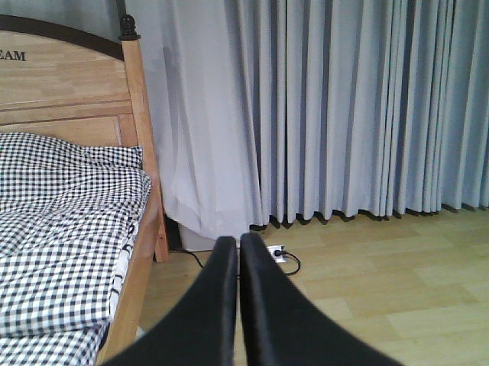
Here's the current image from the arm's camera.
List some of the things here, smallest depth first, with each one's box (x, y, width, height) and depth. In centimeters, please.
- black white checkered bedding: [0, 323, 107, 43], 74.6 cm
- black white checkered bedding: [0, 133, 151, 209], 113.7 cm
- wooden bed: [0, 15, 168, 348], 154.8 cm
- white curtain: [127, 0, 362, 238], 187.3 cm

